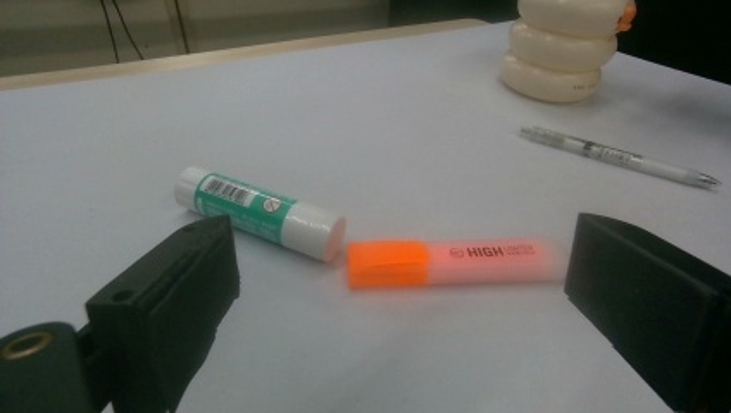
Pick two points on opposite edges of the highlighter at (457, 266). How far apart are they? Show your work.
Physical size: about 2.1 cm
Endpoints: (457, 242), (457, 283)
Size in the image = 283 - 242 = 41 px
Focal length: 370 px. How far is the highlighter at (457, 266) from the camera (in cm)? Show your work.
Distance = focal length * physical size / size in the image = 370 * 2.1 / 41 = 19.0 cm
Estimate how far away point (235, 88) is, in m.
0.352
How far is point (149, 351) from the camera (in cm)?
5.9
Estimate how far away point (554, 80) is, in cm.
35.7
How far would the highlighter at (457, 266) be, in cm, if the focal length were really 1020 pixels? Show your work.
Distance = focal length * physical size / size in the image = 1020 * 2.1 / 41 = 52.2 cm
